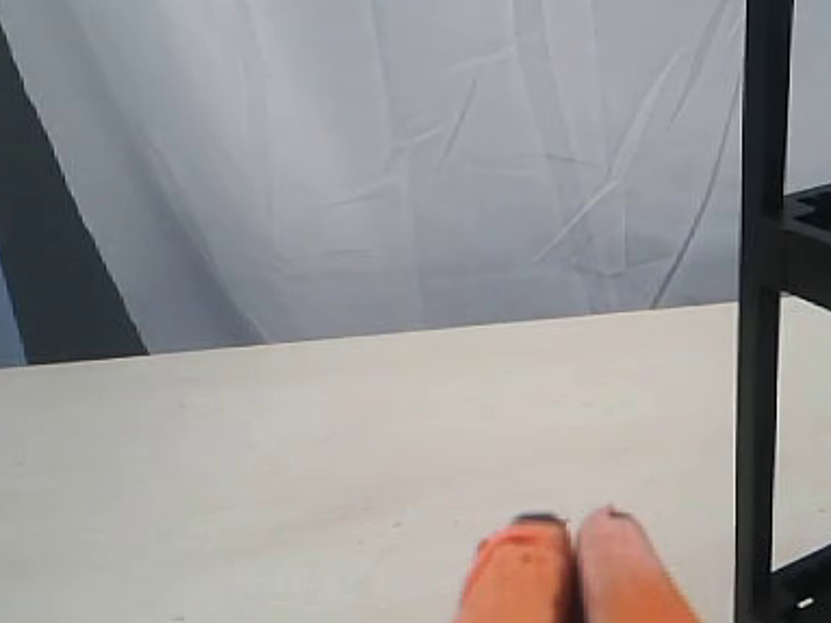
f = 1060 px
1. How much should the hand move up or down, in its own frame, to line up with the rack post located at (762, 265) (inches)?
down 1.5 inches
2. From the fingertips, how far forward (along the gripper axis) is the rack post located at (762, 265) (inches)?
9.0 inches
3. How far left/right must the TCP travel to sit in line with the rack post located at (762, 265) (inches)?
right 2.5 inches
